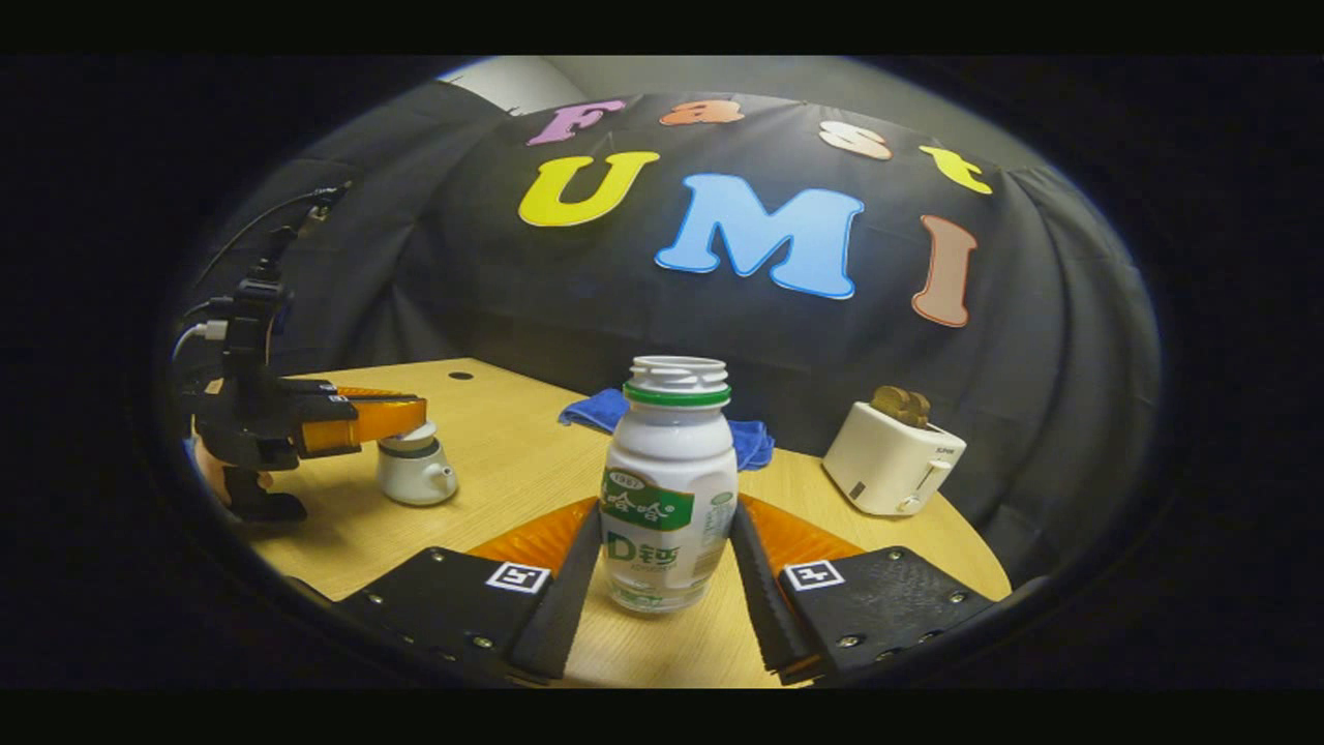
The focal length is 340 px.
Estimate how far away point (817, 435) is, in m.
0.559
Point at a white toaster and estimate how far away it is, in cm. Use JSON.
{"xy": [890, 462], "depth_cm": 32.4}
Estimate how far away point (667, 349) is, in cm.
62.8
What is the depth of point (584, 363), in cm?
70.0
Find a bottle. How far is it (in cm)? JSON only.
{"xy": [668, 474], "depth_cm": 11.4}
